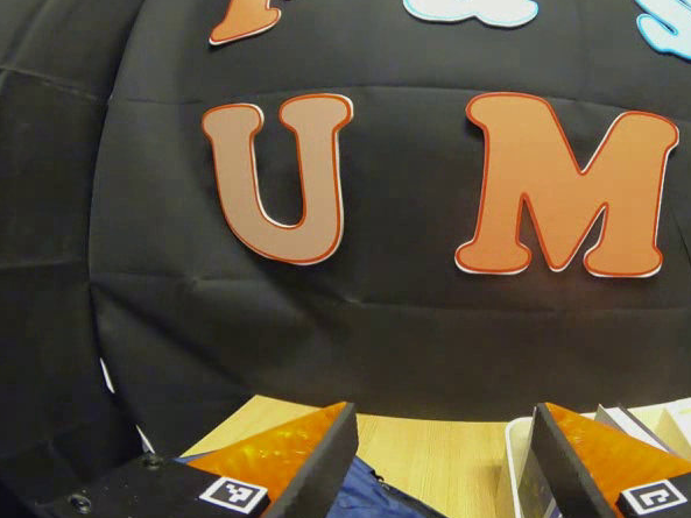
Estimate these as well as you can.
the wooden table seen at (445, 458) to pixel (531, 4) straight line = 97.0 centimeters
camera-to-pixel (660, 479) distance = 5.5 centimeters
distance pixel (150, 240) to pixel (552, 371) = 87.2 centimeters
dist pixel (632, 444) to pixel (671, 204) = 62.0 centimeters
